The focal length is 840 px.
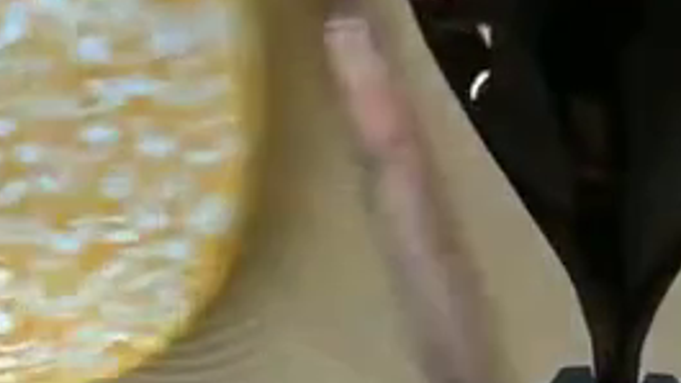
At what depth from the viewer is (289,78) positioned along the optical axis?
0.668ft

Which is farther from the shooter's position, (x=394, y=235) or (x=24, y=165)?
(x=24, y=165)

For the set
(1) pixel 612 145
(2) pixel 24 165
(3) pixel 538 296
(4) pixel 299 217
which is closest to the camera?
(1) pixel 612 145

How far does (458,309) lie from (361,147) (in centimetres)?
4.4

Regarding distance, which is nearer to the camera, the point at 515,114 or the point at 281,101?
the point at 515,114

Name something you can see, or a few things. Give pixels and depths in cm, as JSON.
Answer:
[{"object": "spoon", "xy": [633, 34], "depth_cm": 8.4}]

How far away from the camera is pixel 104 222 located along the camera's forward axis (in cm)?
24.3

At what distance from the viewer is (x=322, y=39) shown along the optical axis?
0.196 metres

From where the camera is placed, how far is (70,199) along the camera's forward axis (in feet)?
0.819

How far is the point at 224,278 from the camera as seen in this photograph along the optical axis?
230 mm

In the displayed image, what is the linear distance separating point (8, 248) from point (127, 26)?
0.261ft

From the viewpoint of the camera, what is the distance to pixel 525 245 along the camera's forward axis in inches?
7.20

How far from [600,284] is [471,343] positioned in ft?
0.364

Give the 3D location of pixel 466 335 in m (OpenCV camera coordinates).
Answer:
(0.030, 0.035, 0.198)

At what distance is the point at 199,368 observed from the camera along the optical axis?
0.825 ft

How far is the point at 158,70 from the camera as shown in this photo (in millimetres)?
224

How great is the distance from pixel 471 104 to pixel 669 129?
22 millimetres

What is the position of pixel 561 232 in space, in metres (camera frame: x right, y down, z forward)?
(0.025, 0.004, 0.091)
